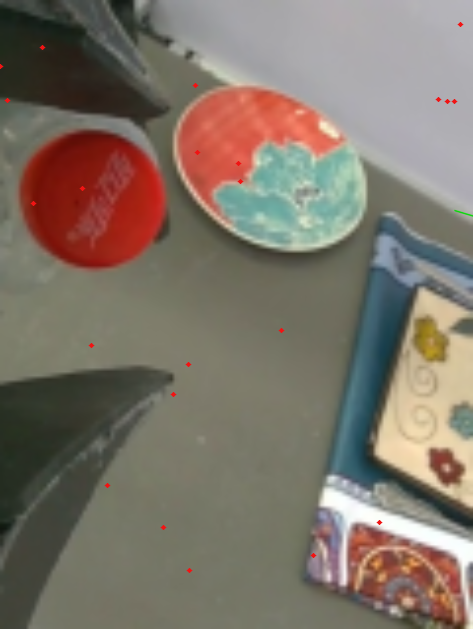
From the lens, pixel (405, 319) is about 69.0 cm away.
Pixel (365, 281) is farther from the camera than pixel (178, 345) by 10.4 cm.
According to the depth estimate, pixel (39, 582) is 8.6 cm from the camera.
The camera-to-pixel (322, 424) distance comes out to 62.6 cm.
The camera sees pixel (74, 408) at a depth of 11.1 cm.
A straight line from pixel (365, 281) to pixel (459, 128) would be 24.3 cm long.
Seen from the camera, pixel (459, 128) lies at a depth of 79.8 cm.
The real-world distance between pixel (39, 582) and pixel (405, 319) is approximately 63.5 cm.
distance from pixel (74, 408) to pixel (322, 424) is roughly 53.2 cm
